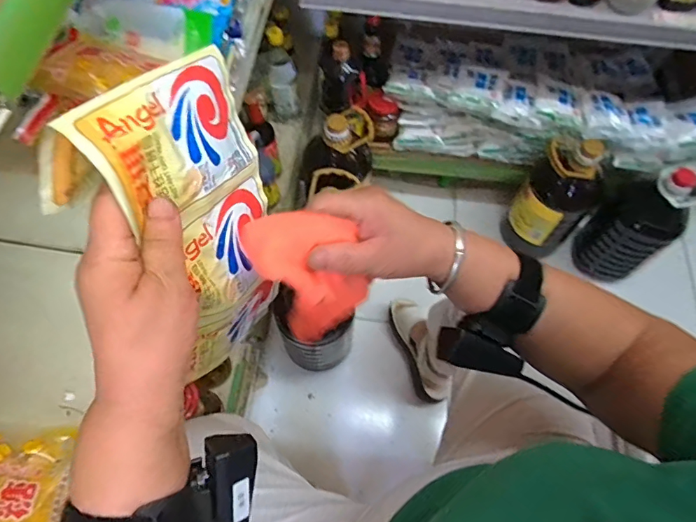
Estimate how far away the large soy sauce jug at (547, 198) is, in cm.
105.7
